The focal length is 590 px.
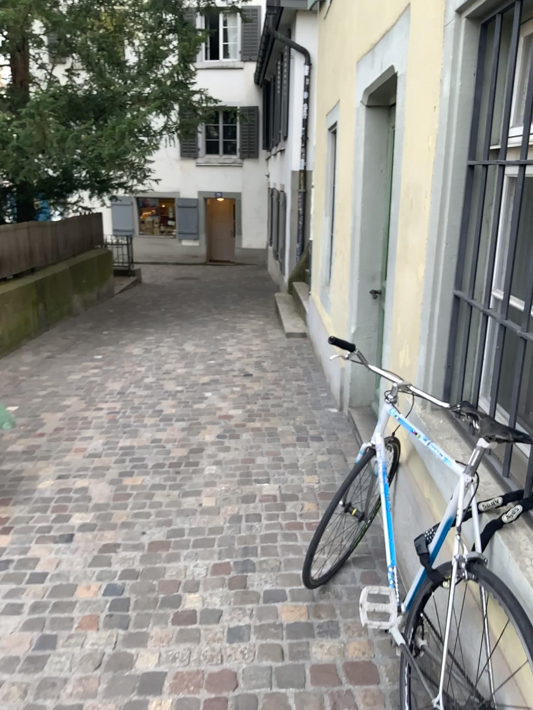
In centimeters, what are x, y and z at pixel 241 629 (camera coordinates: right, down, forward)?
(-9, 102, 213)

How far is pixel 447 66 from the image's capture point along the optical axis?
200cm

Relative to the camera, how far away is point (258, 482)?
330 cm

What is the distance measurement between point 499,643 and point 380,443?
890mm

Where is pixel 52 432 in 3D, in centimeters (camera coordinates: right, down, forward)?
(-150, 61, 418)

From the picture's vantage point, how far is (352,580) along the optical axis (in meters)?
2.38

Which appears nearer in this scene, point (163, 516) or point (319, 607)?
point (319, 607)

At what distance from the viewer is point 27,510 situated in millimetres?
3049

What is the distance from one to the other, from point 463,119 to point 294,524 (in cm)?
191

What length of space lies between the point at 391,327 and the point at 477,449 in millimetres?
1331

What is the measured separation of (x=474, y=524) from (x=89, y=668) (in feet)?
4.43

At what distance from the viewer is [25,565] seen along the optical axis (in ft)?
8.44

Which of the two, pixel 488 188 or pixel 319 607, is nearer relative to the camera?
pixel 488 188

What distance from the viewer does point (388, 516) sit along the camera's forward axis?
2.52m

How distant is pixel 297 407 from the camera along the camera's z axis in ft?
14.7

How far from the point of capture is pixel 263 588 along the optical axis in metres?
2.37

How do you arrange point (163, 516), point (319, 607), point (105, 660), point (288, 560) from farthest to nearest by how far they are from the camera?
point (163, 516), point (288, 560), point (319, 607), point (105, 660)

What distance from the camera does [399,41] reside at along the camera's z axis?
2.67 meters

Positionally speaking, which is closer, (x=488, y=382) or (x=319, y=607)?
(x=488, y=382)

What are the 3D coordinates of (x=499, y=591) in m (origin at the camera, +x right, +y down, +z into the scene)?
(0.59, 0.61, 1.48)

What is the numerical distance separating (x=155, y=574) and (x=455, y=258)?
5.74 feet

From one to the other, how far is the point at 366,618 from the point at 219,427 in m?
2.36

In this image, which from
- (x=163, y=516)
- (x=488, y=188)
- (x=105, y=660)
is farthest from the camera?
(x=163, y=516)
